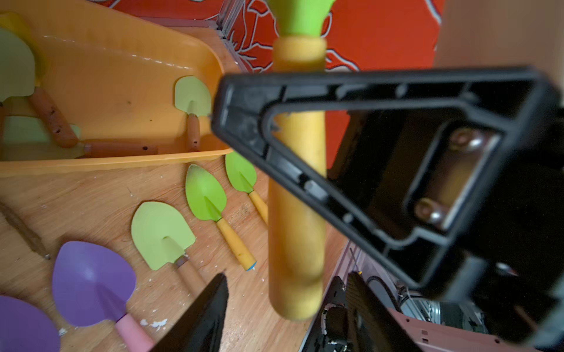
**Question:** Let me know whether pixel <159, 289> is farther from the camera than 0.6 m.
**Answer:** No.

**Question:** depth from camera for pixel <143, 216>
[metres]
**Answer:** 0.311

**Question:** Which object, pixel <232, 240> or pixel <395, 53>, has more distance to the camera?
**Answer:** pixel <395, 53>

